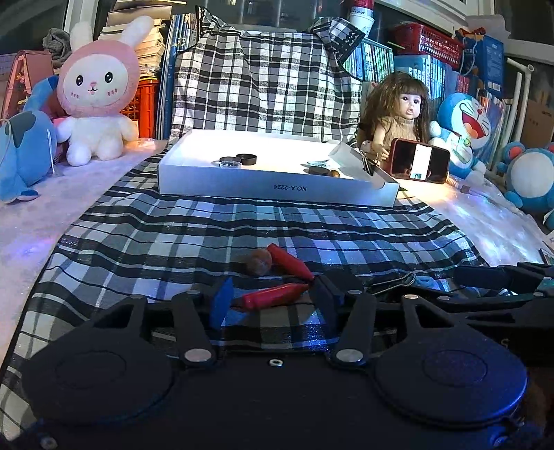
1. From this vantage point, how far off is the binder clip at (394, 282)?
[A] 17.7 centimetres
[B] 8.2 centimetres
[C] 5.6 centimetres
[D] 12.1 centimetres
[A] 17.7 centimetres
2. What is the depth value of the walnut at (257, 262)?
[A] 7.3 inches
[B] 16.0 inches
[A] 7.3 inches
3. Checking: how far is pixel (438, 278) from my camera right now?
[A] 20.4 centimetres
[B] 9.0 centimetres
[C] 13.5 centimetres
[A] 20.4 centimetres
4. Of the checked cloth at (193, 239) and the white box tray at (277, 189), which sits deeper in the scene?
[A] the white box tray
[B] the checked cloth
[A] the white box tray
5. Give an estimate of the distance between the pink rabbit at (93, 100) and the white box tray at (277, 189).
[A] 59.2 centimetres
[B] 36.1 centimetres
[B] 36.1 centimetres
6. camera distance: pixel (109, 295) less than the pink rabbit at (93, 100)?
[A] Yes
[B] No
[A] Yes
